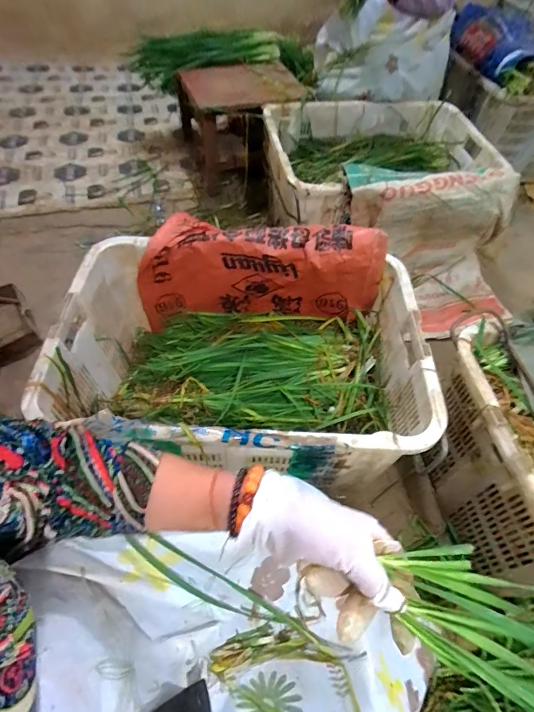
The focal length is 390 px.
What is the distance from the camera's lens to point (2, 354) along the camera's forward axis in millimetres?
1099

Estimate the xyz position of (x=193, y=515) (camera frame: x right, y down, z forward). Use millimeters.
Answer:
(-56, 123, 303)

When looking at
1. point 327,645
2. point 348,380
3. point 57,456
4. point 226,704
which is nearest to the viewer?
point 57,456

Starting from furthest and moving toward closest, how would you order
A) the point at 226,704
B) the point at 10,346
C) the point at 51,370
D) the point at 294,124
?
1. the point at 294,124
2. the point at 10,346
3. the point at 51,370
4. the point at 226,704

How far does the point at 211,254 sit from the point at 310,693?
2.597 feet

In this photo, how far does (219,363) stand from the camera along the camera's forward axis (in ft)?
3.058

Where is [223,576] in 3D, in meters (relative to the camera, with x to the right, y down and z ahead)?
(-0.049, 0.249, 0.445)

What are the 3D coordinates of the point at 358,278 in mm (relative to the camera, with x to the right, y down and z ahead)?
(211, -180, 913)

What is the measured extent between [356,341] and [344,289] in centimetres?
13.1

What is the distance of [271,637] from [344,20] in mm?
1945

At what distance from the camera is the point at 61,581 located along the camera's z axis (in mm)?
340

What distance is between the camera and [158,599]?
401 millimetres

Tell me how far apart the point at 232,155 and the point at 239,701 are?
5.981ft

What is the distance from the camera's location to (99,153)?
2.081 meters

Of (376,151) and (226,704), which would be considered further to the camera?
(376,151)

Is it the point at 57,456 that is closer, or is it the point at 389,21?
the point at 57,456

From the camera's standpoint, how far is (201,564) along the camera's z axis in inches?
17.23

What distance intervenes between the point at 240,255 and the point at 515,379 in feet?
2.021

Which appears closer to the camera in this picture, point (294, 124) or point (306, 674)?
point (306, 674)

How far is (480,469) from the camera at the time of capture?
74.1cm

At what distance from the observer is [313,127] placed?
1.494 m

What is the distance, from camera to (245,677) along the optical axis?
0.440 metres

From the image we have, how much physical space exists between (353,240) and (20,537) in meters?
0.792
